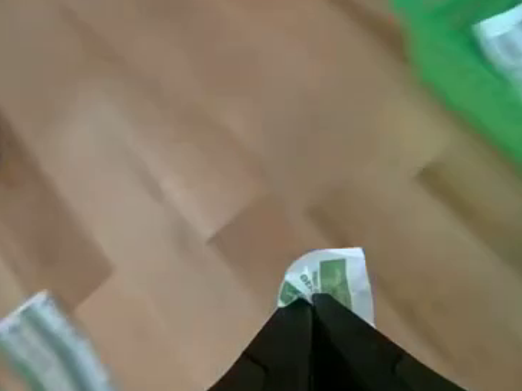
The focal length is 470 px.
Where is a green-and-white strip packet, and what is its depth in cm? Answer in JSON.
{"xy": [49, 352], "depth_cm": 22.4}
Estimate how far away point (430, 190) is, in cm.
21.4
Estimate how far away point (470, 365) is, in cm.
19.1
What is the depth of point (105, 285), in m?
0.229
